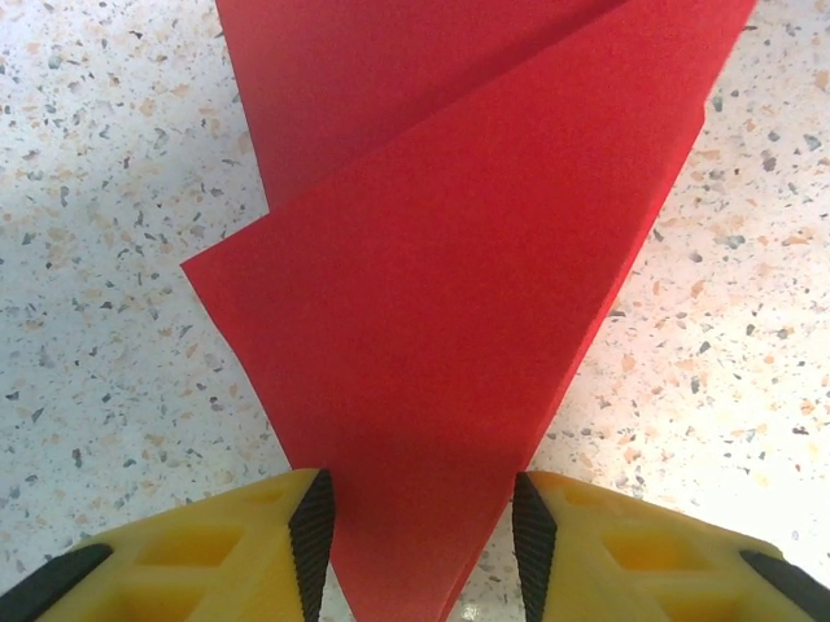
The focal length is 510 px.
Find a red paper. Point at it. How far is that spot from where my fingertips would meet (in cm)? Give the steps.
Where the fingertips would meet: pixel (421, 495), depth ≈ 9.3 cm
Red paper: pixel (410, 311), depth ≈ 10.8 cm
Forward = object depth − fingertip depth = 10.8 − 9.3 = 1.5 cm
Right of the fingertips ≈ -0.2 cm
Down from the fingertips ≈ -3.4 cm
Distance = √(forward² + right² + down²) = √(1.5² + (-0.2)² + (-3.4)²) = 3.7 cm
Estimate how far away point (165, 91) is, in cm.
12.0
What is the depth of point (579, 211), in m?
0.11
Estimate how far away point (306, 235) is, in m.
0.11
